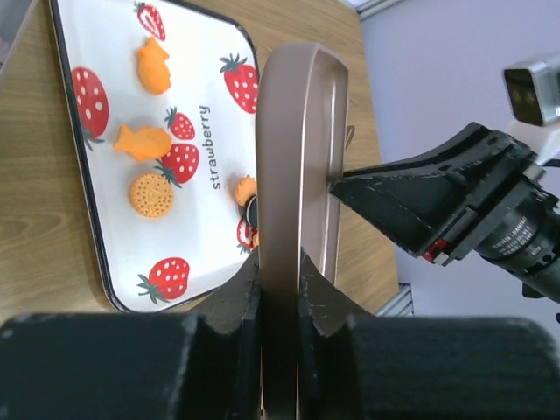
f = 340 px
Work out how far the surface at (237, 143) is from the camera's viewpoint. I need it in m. 0.478 m.
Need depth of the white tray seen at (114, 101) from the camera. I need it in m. 0.349 m.
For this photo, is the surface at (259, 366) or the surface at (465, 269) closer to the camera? The surface at (259, 366).
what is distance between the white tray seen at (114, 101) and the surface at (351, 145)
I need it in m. 0.513 m.
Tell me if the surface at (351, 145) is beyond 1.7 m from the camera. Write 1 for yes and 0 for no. 0
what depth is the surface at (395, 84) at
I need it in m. 0.865 m.
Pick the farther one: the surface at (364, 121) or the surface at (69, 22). The surface at (364, 121).
